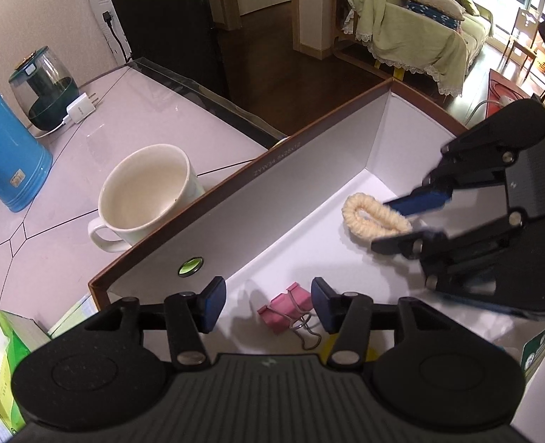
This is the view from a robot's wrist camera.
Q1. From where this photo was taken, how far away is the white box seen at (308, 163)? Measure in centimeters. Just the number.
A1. 17.0

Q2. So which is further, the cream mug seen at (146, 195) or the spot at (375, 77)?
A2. spot at (375, 77)

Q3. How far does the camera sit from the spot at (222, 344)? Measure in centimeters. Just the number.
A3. 19.7

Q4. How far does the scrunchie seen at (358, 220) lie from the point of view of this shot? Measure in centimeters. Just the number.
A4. 18.2

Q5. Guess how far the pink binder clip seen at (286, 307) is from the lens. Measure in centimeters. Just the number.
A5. 19.7

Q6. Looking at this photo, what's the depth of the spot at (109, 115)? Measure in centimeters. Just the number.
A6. 36.1

